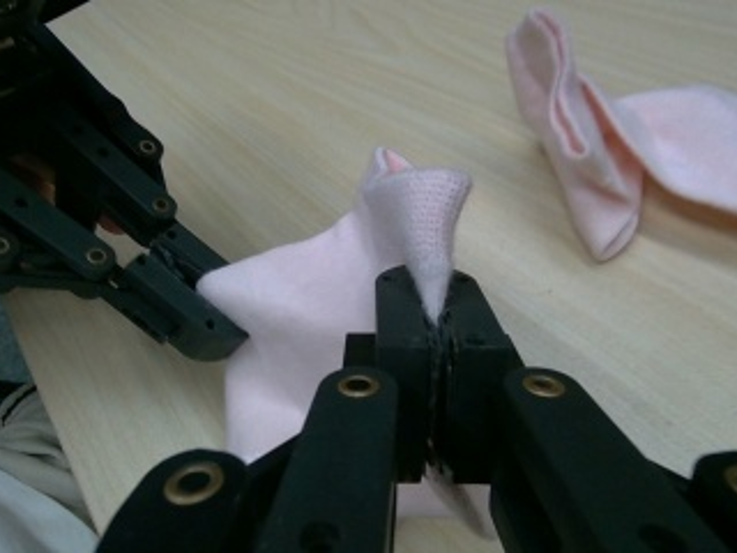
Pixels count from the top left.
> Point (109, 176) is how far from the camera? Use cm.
15.2
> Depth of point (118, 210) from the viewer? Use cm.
16.0
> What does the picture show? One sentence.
A black gripper pinches a pale pink fabric item over a light wooden table, with a second gripper at the left and another pink fabric item nearby.
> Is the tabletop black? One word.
No
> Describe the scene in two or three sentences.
Two black grippers are handling a pale pink piece of fabric on a light wood-grain table. The gripper in the foreground pinches the fabric between its jaws, while the other reaches in from the left. Another pink fabric item, folded over at one end, lies at the upper right.
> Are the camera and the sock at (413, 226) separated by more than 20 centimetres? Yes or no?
No.
